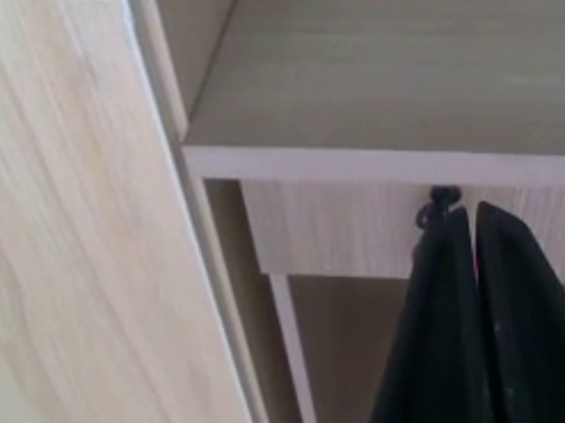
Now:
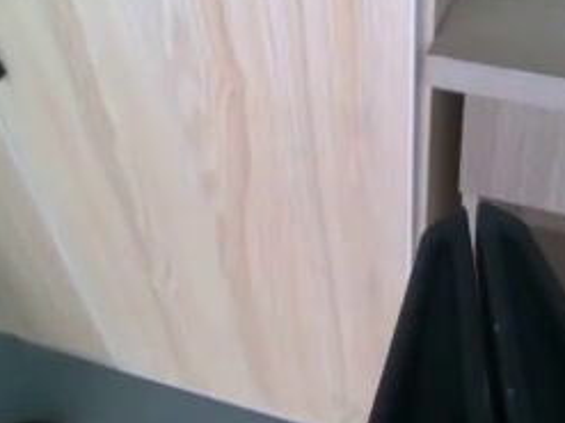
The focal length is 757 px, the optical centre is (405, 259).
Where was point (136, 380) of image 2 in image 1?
out of view
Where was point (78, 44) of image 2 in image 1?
out of view
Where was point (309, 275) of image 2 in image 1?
[124, 384]
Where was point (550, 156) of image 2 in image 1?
[347, 224]
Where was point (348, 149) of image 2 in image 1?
[126, 254]
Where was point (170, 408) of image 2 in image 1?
out of view
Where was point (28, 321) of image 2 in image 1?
out of view
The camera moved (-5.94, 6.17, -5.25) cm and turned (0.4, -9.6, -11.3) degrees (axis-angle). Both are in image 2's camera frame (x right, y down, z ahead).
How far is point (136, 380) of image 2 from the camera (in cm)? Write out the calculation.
Same point in image 1: out of view, so can't triangulate
Depth by eye ≈ 109.7 cm
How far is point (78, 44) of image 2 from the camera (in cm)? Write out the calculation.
Same point in image 1: out of view, so can't triangulate
Depth by eye ≈ 63.8 cm
